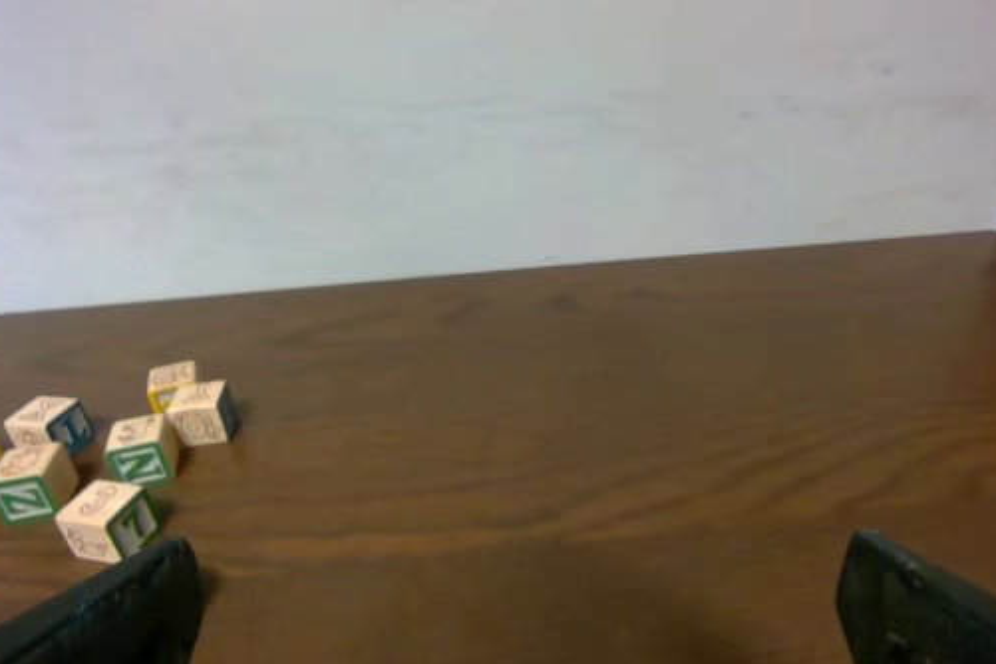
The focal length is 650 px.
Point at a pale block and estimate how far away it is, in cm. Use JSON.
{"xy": [201, 410], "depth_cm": 39.1}
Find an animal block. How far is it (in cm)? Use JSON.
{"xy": [108, 519], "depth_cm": 31.1}
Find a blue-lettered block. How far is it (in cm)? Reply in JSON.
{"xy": [50, 420], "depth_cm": 38.8}
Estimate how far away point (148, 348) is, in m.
0.525
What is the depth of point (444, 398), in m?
0.439
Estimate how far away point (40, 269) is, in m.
0.580
